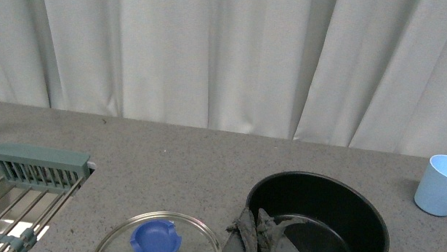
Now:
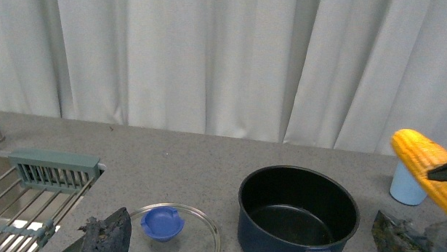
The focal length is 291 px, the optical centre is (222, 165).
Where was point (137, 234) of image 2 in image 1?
[128, 249]
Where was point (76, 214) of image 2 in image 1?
[59, 223]
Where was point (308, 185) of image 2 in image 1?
[325, 194]
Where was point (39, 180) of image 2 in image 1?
[24, 179]
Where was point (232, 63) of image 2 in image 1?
[238, 50]
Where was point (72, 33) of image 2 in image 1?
[57, 13]
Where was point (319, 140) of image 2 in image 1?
[333, 137]
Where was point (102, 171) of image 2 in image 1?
[92, 170]
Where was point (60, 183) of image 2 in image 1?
[47, 182]
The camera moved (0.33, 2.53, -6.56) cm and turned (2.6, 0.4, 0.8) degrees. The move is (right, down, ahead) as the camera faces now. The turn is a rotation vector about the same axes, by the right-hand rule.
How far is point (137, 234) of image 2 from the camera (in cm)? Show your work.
Match in image 1: (128, 249)
Lens distortion: small
Corrected for the turn = (128, 249) rotated by (-2.6, -0.4, -0.8) degrees = (126, 265)
Parallax in y = 265 - 234 = 31 px
Pixels from centre = 265 - 165 = 100 px
Depth = (focal length * move down - pixels from centre * move ahead) / parallax = (291 * 2.53 - 100 * (-6.56)) / 31 = (736.23 - (-656)) / 31 = 1392.23 / 31 = 44.9 cm
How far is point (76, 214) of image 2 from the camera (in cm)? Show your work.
Match in image 1: (59, 223)
Lens distortion: small
Corrected for the turn = (59, 223) rotated by (-2.6, -0.4, -0.8) degrees = (56, 239)
Parallax in y = 239 - 214 = 25 px
Pixels from centre = 239 - 165 = 74 px
Depth = (focal length * move down - pixels from centre * move ahead) / parallax = (291 * 2.53 - 74 * (-6.56)) / 25 = (736.23 - (-485.44)) / 25 = 1221.67 / 25 = 48.9 cm
